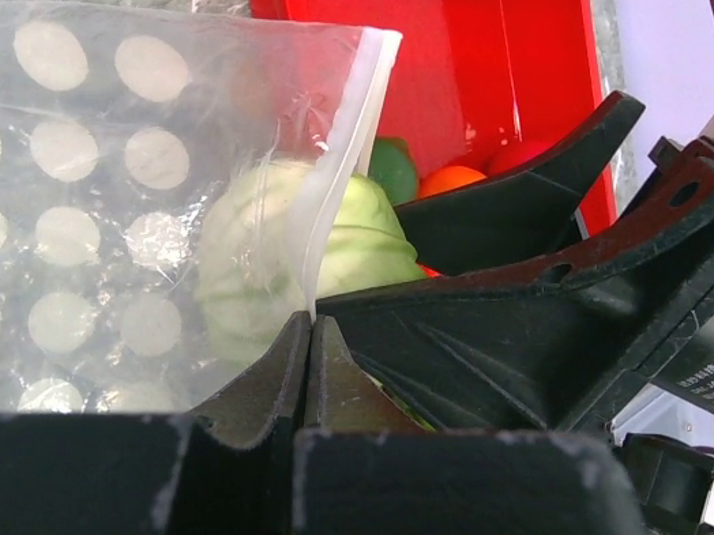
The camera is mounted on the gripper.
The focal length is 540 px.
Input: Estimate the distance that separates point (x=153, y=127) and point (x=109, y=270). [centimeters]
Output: About 8.5 centimeters.
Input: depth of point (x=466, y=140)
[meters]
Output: Its depth is about 0.465 meters.
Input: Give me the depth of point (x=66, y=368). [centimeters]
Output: Roughly 27.1 centimeters from the viewpoint.
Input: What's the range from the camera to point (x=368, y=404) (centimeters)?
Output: It's 8.5 centimeters away.
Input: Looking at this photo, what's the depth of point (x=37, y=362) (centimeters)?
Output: Around 26.7 centimeters.
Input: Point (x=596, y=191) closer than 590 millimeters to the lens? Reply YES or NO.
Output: YES
